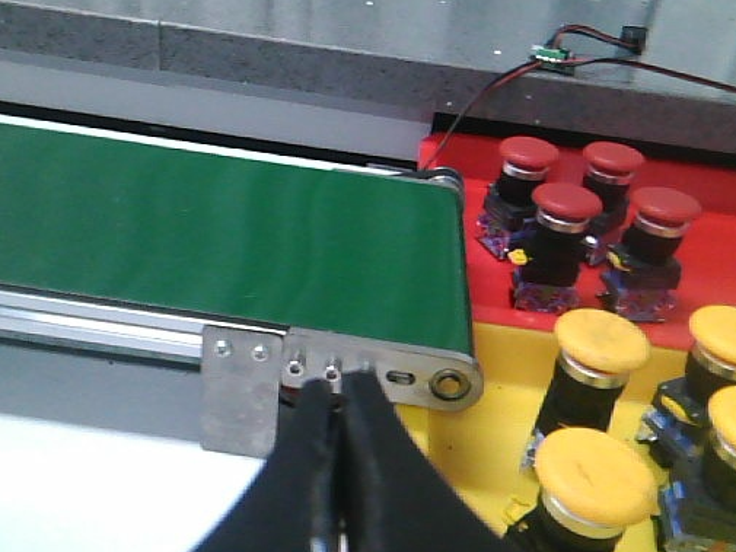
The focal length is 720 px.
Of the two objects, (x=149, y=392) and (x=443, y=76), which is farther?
(x=443, y=76)

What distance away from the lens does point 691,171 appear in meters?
0.575

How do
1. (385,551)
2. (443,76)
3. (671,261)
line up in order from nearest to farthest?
(385,551)
(671,261)
(443,76)

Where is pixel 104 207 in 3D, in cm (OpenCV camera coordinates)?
(-13.1, -3.4, 34.9)

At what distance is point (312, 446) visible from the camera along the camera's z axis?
0.297 ft

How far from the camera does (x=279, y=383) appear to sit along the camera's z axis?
30.0 centimetres

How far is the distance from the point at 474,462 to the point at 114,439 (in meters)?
0.163

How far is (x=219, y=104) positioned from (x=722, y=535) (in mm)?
454

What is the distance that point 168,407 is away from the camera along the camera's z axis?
1.118 feet

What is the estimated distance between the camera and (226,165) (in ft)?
1.324

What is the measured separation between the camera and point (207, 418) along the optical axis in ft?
1.027

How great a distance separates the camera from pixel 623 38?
0.625 meters

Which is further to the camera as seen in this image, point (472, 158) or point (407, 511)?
point (472, 158)

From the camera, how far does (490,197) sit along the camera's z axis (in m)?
0.483

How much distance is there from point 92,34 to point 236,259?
0.319 metres

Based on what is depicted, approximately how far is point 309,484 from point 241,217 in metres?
0.287

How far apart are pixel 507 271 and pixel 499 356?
0.105 metres

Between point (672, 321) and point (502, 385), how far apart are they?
137mm

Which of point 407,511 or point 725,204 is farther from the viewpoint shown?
point 725,204

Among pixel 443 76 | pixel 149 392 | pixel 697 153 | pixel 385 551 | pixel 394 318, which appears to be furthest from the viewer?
pixel 697 153

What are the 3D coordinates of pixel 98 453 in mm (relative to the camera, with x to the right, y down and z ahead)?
(-117, 77, 313)

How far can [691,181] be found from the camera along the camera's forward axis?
57.9cm

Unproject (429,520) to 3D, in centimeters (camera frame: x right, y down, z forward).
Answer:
(0.6, 2.5, 7.5)
